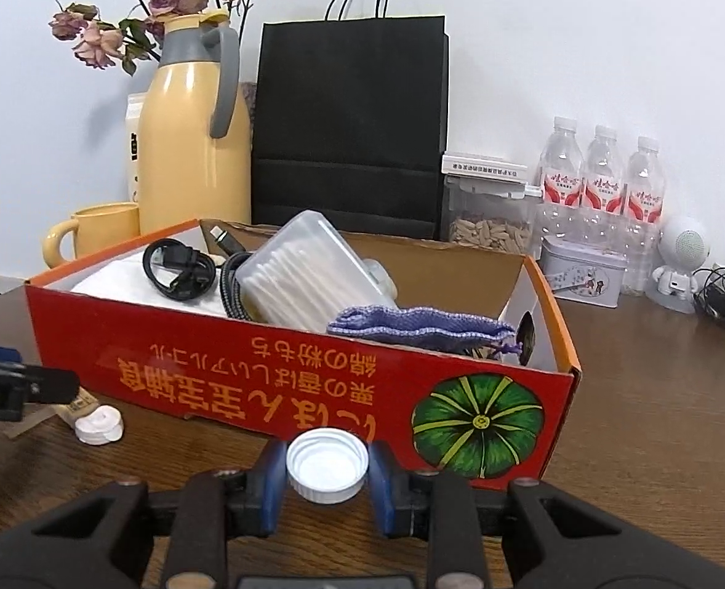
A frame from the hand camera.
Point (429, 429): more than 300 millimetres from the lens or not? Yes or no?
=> no
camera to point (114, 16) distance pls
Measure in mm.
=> The camera is 654 millimetres from point (114, 16).
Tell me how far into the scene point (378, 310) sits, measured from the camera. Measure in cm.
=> Roughly 20.2 centimetres from the viewpoint.
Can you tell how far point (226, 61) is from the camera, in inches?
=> It's about 16.4 inches away.
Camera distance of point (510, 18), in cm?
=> Estimated at 54.6 centimetres.
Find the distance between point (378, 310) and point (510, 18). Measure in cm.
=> 57.2 centimetres or so.
